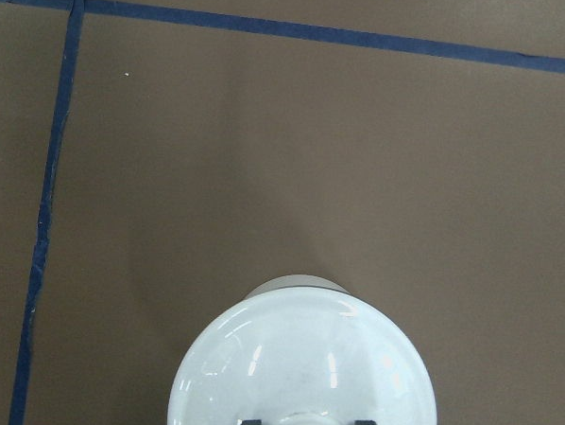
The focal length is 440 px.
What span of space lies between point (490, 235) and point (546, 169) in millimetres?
55

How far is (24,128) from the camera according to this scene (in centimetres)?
29.0

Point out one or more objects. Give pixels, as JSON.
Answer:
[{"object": "round white lid", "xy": [301, 368]}]

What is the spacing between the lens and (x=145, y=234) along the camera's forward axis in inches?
11.34

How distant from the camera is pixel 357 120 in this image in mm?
286

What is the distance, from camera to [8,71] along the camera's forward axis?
29.0 cm

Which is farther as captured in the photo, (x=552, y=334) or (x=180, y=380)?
(x=552, y=334)

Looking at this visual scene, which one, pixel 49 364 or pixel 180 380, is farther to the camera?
pixel 49 364

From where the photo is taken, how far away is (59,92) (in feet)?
0.95

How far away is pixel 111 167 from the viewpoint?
0.29 metres

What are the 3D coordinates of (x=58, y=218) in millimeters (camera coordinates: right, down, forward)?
(-148, 4, 289)

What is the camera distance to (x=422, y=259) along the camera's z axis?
285mm

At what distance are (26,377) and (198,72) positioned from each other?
0.23 metres

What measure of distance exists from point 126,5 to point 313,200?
179 millimetres

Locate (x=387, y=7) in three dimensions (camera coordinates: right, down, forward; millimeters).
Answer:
(69, -134, 286)

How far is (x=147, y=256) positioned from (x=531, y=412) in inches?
10.51

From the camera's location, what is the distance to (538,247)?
28.3 cm
